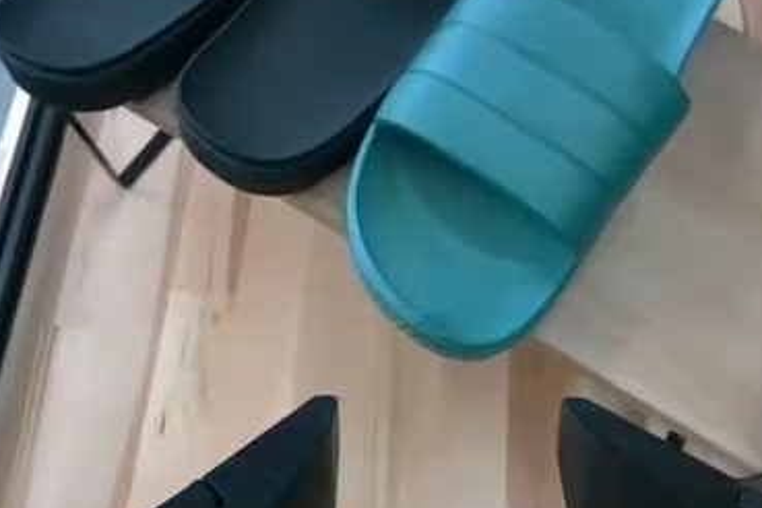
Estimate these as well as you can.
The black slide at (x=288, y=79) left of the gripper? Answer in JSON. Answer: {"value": true}
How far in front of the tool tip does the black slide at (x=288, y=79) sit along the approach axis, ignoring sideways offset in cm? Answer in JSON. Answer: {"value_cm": 20.3}
